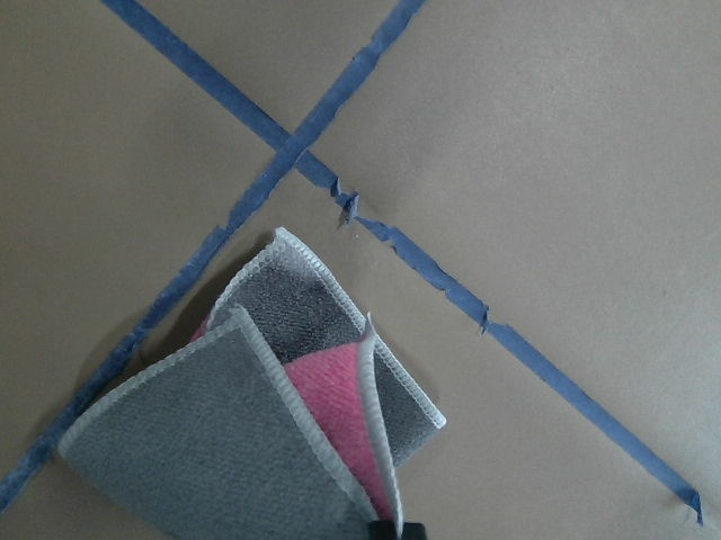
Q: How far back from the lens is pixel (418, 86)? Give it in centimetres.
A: The camera is 24.9 centimetres from pixel (418, 86).
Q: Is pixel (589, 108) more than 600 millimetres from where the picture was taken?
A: no
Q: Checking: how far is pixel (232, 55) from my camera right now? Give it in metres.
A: Approximately 0.231 metres.
